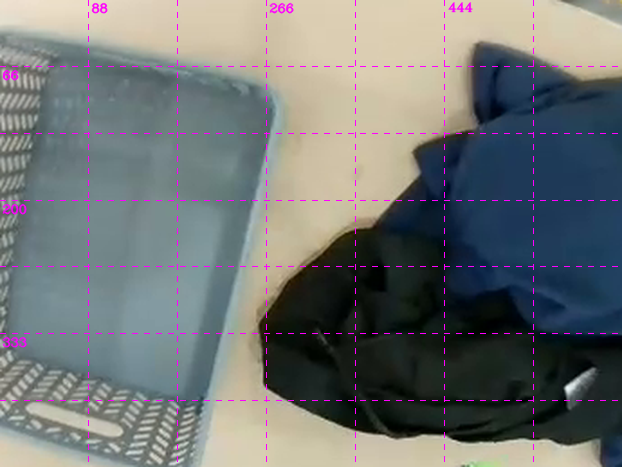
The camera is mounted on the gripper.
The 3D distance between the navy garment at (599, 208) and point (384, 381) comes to 8 in.
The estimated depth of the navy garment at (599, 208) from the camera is 18 in.
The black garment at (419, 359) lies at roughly 19 in from the camera.
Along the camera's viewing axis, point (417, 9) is 20 in out.
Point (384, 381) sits 20 in from the camera.
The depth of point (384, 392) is 20 in.
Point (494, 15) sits 20 in from the camera.
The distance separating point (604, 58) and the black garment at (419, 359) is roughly 12 in.
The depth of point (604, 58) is 21 in.
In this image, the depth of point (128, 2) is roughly 20 in.
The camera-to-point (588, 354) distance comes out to 19 in.
